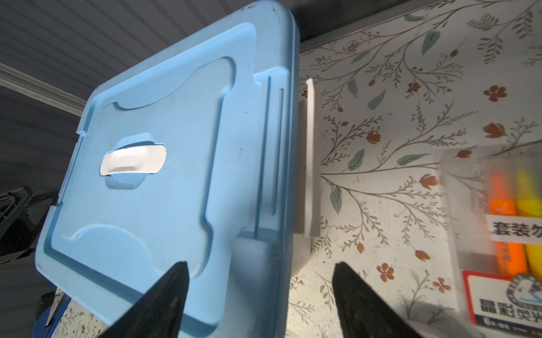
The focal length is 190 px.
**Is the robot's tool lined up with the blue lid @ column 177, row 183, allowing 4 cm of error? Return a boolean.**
False

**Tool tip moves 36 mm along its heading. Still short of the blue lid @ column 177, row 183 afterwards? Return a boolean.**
True

